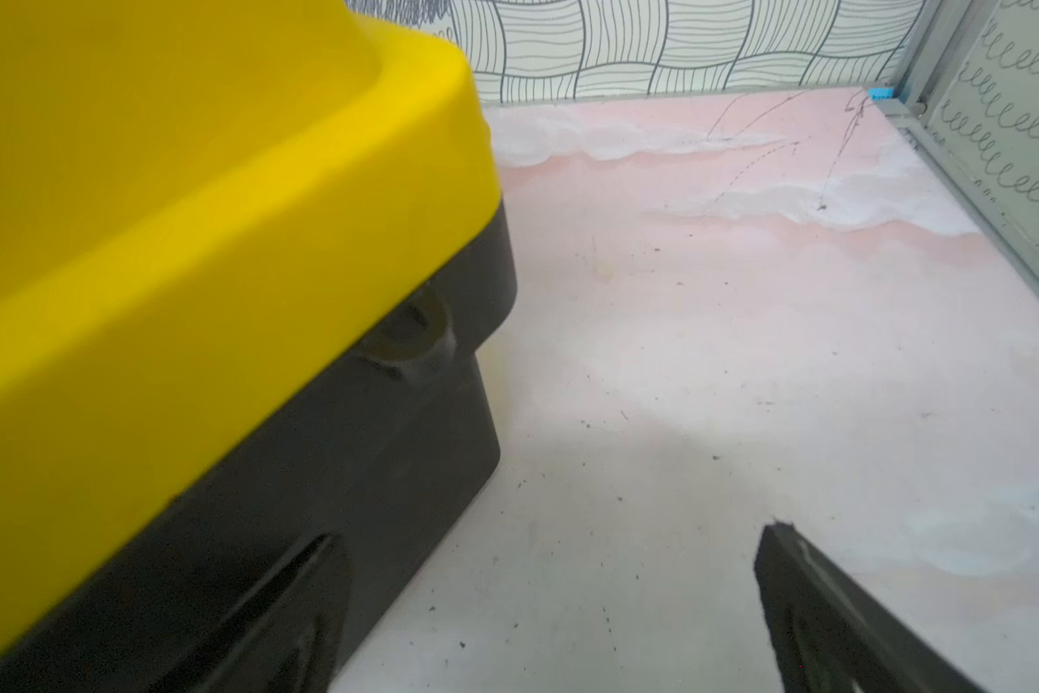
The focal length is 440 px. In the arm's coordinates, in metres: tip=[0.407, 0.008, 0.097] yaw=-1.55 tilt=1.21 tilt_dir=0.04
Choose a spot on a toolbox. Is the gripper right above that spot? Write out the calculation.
Toolbox: pixel (196, 187)
Where the gripper would land: (563, 625)
Error right in the image ≈ -0.040 m
Error up in the image ≈ 0.018 m
Image right, in the arm's axes = (cos(yaw), sin(yaw)) = (cos(-1.55), sin(-1.55)) = (0.021, -1.000)
Image up, in the arm's axes = (-sin(yaw), cos(yaw)) = (1.000, 0.021)
Move = error right · image right + error up · image up = -0.040 · (0.021, -1.000) + 0.018 · (1.000, 0.021) = (0.017, 0.040) m
New position = tip + move = (0.407, 0.008) + (0.017, 0.040) = (0.424, 0.048) m
Distance to move = √(0.017² + 0.040²) = 0.043 m
Lined up (within 0.02 m)? 0.043 ≥ 0.02, so no
